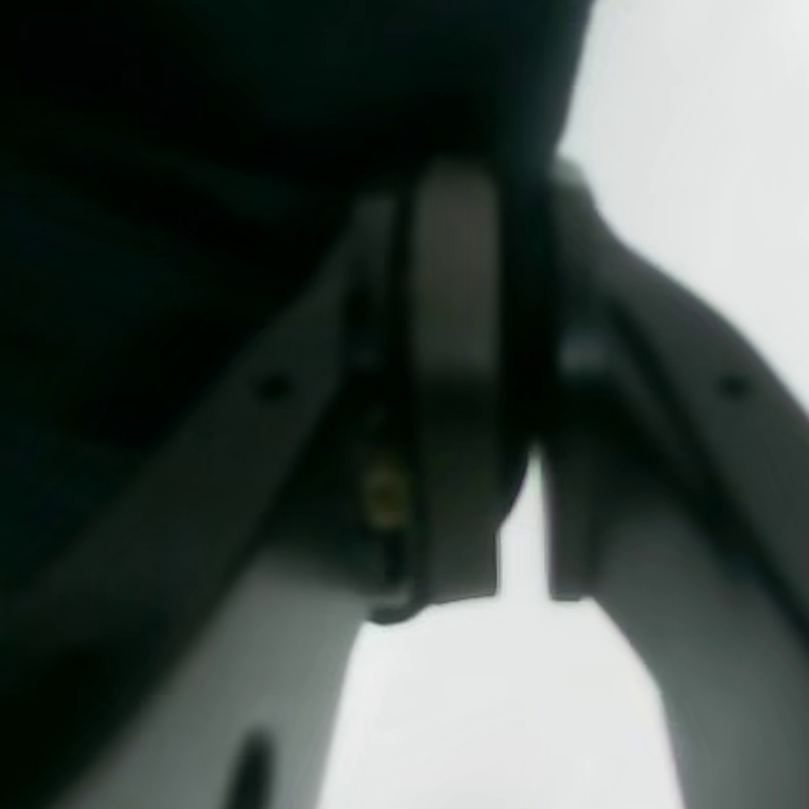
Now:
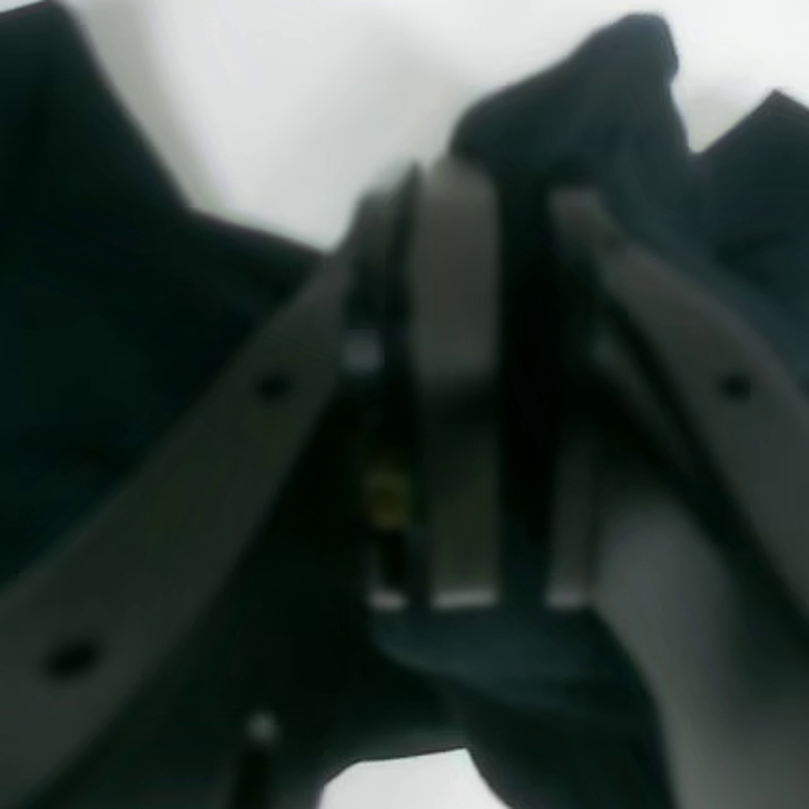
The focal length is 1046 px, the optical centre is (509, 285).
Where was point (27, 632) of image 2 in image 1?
on the gripper
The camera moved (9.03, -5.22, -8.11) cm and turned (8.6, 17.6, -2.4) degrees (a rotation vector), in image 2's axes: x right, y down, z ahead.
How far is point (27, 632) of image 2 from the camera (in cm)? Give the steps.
Match in image 1: it moves with the camera, so can't triangulate
Depth by eye ≈ 5.8 cm
